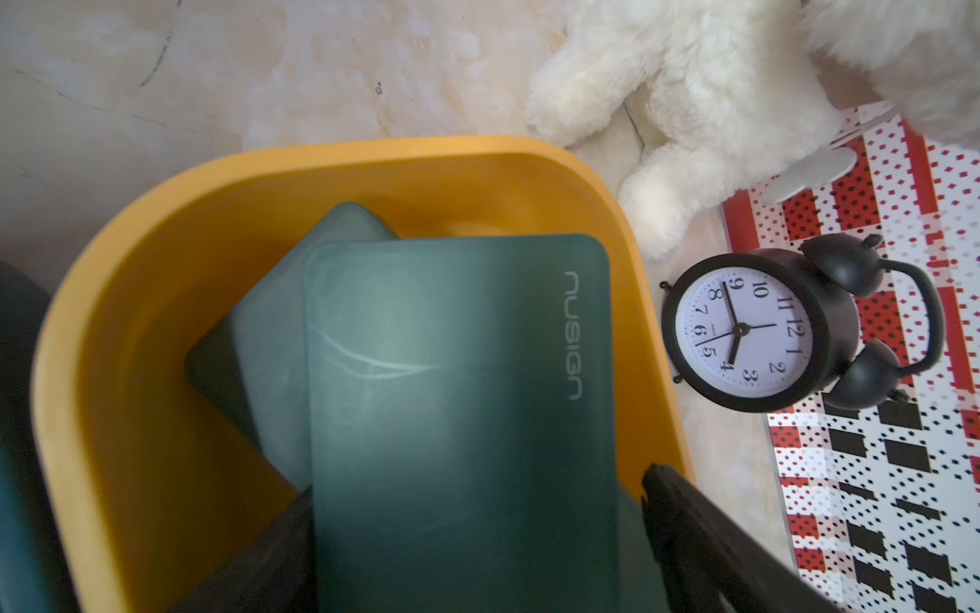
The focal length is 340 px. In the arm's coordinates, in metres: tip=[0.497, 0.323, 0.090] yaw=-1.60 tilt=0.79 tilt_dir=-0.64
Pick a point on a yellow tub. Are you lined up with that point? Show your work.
Yellow tub: at (371, 154)
Going straight down, the gripper lands at: (415, 442)
Error right in the image: about -0.037 m
Error up in the image: about 0.088 m
Image right, in the arm's axes = (cos(yaw), sin(yaw)) = (cos(-1.60), sin(-1.60)) = (-0.029, -1.000)
Image up, in the arm's axes = (-sin(yaw), cos(yaw)) = (1.000, -0.029)
Move = error right * image right + error up * image up = -0.037 * (-0.029, -1.000) + 0.088 * (1.000, -0.029) = (0.089, 0.034) m
New position = tip + move = (0.497, 0.323) + (0.089, 0.034) = (0.586, 0.357) m
Distance to move = sqrt(0.089^2 + 0.034^2) = 0.095 m
Lined up (within 0.02 m)? 0.095 >= 0.02, so no
